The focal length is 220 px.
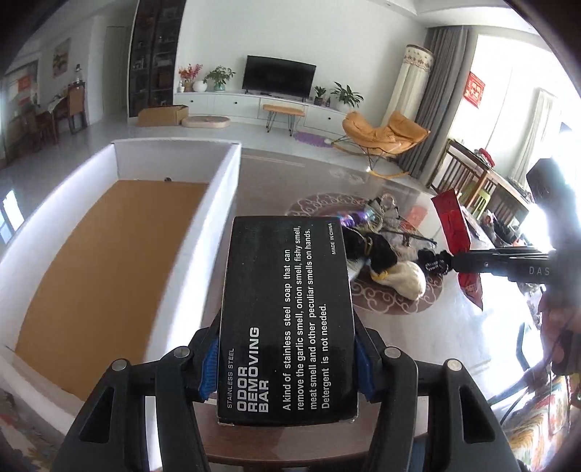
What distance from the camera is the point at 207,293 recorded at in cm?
27.7

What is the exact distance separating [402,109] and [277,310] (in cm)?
305.7

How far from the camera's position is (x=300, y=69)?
2098mm

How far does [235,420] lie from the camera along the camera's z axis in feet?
0.227

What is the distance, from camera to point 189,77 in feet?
6.870

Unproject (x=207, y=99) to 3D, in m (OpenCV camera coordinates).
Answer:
(-0.986, -1.944, 2.239)

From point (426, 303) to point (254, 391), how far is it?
1.213 ft

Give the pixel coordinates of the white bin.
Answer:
[225, 203]

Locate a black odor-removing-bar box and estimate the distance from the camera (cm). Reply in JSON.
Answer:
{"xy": [287, 320], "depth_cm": 9.2}

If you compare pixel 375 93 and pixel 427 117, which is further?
pixel 375 93

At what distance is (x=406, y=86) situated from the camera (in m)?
1.899

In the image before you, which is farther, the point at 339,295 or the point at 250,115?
the point at 250,115

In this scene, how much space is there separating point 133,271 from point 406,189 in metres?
0.794

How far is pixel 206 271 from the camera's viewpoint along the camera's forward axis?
0.262 m

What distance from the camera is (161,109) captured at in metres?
1.989

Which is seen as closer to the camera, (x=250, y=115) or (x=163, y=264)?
(x=163, y=264)

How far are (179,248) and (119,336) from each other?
16.1cm

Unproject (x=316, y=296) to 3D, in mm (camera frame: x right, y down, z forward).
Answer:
(14, 19, 97)

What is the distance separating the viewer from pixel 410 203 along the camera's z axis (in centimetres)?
60.0
